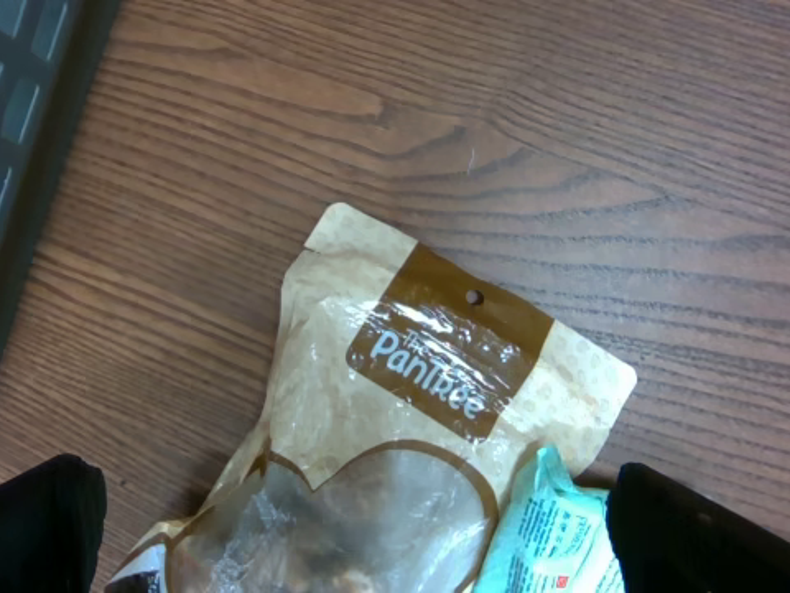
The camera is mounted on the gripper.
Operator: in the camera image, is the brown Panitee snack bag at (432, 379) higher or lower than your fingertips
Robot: Higher
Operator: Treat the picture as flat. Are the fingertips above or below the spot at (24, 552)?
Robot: Above
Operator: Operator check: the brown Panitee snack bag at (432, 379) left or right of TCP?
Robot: Right
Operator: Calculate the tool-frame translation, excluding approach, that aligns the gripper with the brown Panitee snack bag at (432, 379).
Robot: Right: 3cm; down: 6cm
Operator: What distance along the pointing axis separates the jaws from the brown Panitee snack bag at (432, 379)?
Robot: 12cm
